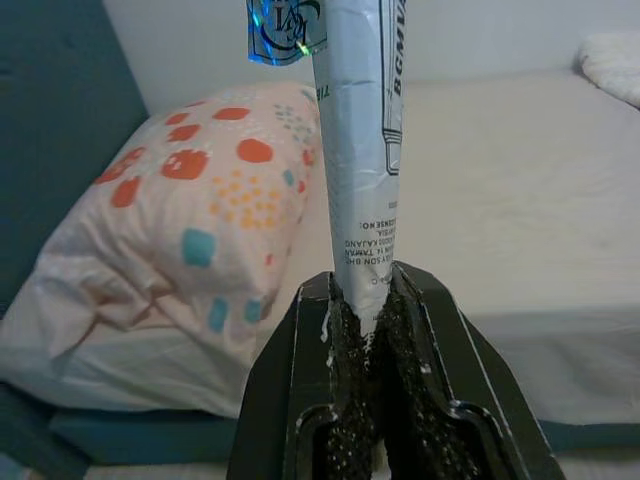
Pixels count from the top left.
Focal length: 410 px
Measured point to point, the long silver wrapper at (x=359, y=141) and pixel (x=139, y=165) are 617 mm apart.
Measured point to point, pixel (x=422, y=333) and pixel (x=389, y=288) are 13 mm apart.
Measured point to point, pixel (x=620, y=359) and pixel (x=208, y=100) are 796 mm apart.
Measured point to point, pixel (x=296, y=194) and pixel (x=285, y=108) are 212 mm apart.
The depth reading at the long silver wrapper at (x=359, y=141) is 71 mm.
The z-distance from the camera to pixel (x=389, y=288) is 80 mm.
